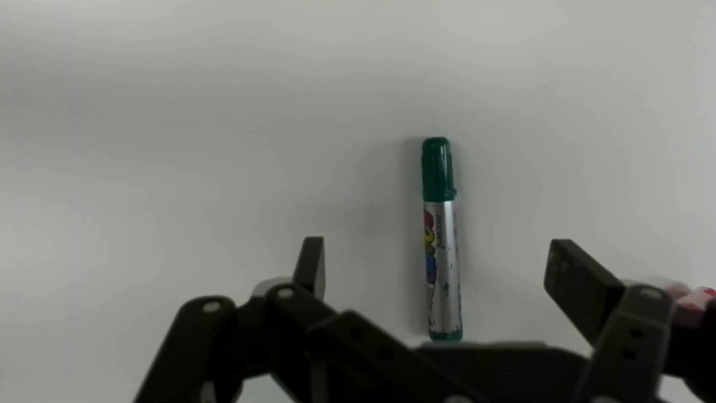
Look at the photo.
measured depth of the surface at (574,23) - 0.22 meters
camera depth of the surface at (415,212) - 0.24 meters
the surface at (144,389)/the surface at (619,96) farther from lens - the surface at (619,96)
